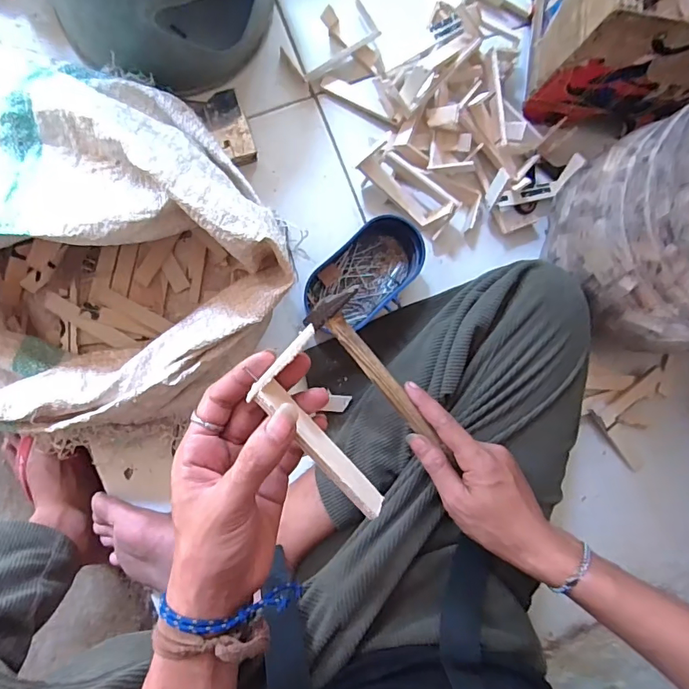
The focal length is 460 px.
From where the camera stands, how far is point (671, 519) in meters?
0.607

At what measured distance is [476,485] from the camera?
396 millimetres

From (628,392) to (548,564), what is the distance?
0.310 meters

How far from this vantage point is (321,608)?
1.273ft

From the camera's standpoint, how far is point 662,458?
61.3cm

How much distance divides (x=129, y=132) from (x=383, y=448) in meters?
0.365

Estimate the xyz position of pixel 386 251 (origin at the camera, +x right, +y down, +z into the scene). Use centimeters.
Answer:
(5.0, -11.3, 57.6)

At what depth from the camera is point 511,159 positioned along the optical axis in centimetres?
58.8

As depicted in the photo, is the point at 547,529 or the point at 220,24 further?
the point at 220,24

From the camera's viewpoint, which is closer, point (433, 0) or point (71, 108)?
point (71, 108)

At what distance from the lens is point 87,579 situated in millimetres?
591

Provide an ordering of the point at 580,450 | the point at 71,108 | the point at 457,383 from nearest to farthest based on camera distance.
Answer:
the point at 71,108, the point at 457,383, the point at 580,450

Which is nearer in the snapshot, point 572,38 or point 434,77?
point 572,38

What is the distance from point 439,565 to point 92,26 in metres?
0.616

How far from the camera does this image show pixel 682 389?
24.76 inches

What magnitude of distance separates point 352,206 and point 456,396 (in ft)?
0.862

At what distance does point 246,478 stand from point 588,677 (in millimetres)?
507

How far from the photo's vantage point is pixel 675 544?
0.603 meters

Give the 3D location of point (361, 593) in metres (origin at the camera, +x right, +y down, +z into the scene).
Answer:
(0.013, 0.214, 0.390)

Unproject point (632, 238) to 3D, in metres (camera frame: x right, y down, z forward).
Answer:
(0.263, -0.096, 0.451)

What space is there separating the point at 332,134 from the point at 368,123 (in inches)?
1.79

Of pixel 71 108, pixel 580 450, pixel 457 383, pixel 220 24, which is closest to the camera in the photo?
pixel 71 108

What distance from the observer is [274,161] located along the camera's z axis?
555 millimetres
